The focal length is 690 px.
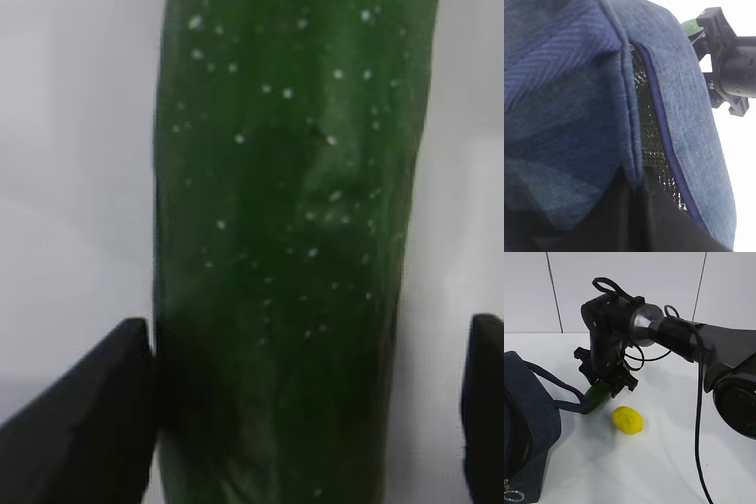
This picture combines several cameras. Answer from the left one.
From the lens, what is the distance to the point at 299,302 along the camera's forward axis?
10.5 centimetres

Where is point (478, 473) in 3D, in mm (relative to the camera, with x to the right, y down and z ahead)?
(35, 35, 108)

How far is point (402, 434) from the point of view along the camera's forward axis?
156mm

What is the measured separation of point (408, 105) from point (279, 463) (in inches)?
2.37

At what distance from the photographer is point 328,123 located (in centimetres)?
9.8

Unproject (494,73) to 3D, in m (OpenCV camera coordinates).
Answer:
(0.047, -0.035, 0.130)

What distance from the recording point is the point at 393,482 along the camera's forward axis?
0.525 ft

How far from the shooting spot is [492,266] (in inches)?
5.54

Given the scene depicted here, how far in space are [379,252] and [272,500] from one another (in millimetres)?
44

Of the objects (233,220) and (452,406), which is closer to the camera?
(233,220)

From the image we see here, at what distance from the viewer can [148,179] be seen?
0.154 meters

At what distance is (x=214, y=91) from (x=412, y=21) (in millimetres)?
31

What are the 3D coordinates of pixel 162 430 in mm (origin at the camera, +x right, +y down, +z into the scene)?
(-15, 31, 124)

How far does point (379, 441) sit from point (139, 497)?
4.2 centimetres

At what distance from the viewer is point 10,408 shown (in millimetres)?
180

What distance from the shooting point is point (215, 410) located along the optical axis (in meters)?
0.112

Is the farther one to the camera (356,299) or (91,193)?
(91,193)

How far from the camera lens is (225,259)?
105 mm

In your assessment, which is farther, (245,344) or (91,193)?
(91,193)

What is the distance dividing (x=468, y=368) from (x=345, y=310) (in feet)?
0.077

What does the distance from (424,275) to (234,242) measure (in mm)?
57
